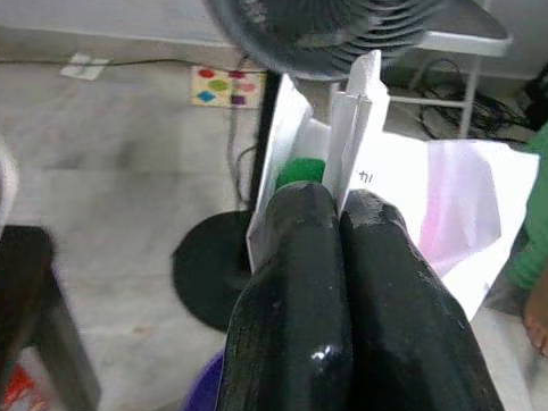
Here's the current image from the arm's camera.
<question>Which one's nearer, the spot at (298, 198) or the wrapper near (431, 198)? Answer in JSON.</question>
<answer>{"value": "spot at (298, 198)"}</answer>
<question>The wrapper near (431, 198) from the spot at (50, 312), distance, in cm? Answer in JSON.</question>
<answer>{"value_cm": 50.1}</answer>
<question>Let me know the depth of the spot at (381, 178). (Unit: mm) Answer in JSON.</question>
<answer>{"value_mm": 119}</answer>
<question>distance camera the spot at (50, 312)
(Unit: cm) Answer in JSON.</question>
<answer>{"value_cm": 51.8}</answer>
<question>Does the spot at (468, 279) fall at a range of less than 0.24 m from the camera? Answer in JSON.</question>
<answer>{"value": true}</answer>
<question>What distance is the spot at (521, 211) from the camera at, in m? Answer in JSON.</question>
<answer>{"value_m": 0.113}</answer>
